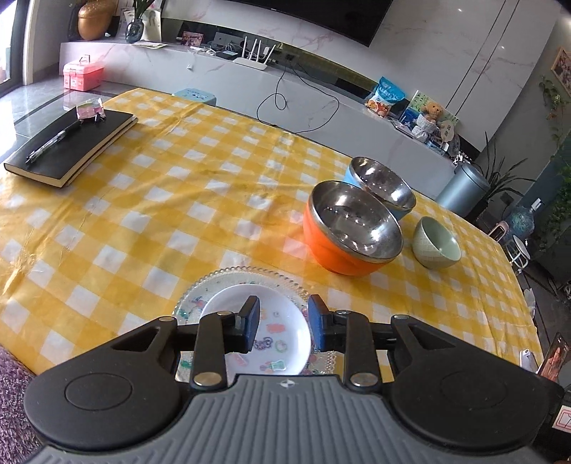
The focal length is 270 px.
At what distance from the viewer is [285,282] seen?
10.57 inches

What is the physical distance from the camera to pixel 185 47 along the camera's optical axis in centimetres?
132.4

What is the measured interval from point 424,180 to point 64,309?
6.364 feet

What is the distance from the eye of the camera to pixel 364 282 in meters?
0.341

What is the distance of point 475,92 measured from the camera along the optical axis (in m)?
1.326

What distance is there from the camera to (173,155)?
377 mm

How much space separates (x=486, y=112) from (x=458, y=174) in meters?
0.632

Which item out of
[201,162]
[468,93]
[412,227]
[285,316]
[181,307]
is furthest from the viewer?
[468,93]

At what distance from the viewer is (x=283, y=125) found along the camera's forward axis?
1535mm

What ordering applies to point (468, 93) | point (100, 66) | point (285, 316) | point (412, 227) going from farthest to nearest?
point (468, 93), point (100, 66), point (412, 227), point (285, 316)

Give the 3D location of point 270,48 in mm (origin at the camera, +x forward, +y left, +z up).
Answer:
(1378, 101, 1205)

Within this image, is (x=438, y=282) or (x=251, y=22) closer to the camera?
(x=438, y=282)

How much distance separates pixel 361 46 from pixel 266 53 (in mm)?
612

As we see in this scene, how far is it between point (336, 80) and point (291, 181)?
1509mm

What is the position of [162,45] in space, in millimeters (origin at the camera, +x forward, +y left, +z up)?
(1247, 802, 1243)

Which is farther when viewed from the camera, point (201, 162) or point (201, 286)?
point (201, 162)

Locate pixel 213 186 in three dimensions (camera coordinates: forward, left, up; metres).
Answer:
(0.361, 0.102, 0.073)

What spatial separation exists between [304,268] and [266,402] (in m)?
0.271

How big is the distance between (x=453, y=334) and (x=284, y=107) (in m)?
1.480

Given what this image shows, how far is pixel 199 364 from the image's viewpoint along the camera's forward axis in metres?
0.065

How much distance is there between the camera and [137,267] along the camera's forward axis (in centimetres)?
24.0

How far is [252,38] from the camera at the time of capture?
1.361 metres

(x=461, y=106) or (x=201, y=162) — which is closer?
(x=201, y=162)
